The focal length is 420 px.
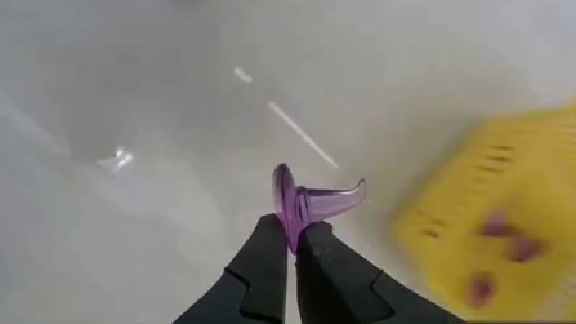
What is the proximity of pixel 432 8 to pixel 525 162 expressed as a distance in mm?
108

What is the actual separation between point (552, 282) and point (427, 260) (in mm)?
101

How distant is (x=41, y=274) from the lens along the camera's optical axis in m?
0.195

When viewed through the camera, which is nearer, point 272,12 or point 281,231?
point 281,231

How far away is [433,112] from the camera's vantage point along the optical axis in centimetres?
24.0

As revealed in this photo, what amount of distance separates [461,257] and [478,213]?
0.095ft

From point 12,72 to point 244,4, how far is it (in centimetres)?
10.7

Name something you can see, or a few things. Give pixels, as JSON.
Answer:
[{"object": "purple trinket", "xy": [312, 203]}]

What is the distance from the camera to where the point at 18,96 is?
176mm

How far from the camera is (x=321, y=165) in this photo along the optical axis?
22.7cm

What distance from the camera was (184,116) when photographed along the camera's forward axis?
20.0 centimetres

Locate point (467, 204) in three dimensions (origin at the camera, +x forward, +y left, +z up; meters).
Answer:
(0.258, -0.106, -0.026)

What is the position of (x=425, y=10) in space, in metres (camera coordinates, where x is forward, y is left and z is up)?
(0.225, -0.071, 0.078)

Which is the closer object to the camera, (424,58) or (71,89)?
(71,89)

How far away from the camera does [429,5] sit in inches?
8.87

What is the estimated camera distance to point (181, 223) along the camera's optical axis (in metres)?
0.211

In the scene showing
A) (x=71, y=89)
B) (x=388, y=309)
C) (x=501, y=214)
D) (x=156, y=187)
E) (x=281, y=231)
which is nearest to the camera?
(x=388, y=309)

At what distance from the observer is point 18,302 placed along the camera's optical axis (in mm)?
195
